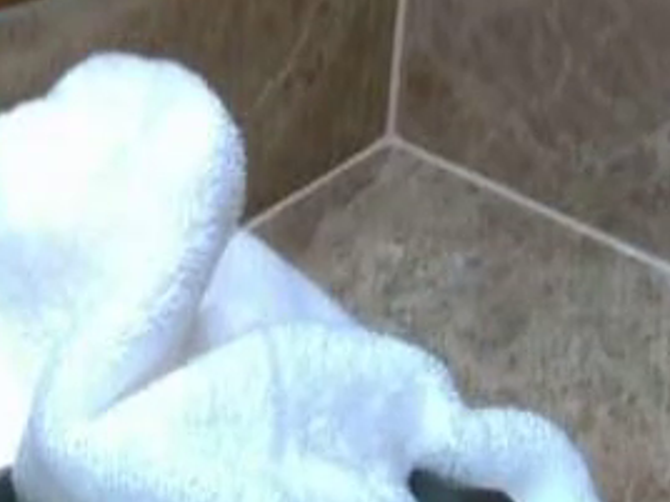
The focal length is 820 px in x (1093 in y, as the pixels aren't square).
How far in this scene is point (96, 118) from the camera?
21.5 centimetres

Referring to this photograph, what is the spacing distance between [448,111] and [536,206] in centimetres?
6.5

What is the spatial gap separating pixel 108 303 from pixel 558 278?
1.008 ft

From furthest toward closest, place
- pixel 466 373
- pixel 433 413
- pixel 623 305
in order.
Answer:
pixel 623 305 > pixel 466 373 > pixel 433 413

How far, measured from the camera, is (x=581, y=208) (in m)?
0.474

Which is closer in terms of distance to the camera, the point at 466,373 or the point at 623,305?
the point at 466,373

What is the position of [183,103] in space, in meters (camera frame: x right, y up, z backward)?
(-0.040, 0.029, -0.212)

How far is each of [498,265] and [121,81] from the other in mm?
272

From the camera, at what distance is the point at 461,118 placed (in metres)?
0.503

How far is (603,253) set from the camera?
1.528ft

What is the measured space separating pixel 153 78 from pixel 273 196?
0.236 meters

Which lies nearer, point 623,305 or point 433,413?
point 433,413

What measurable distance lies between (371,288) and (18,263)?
245 millimetres

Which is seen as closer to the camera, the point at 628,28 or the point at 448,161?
the point at 628,28

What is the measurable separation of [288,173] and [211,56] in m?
0.091

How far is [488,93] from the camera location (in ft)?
1.609

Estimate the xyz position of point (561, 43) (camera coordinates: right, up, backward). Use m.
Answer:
(0.117, 0.083, -0.460)

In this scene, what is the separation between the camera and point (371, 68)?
0.499 m

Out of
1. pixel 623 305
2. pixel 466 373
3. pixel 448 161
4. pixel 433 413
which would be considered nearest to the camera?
pixel 433 413

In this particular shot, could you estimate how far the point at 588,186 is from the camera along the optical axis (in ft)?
1.544

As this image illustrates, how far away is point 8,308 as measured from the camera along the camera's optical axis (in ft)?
0.651

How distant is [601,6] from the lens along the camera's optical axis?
446 mm

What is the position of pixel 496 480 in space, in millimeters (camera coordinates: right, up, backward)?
(36, -39, -198)
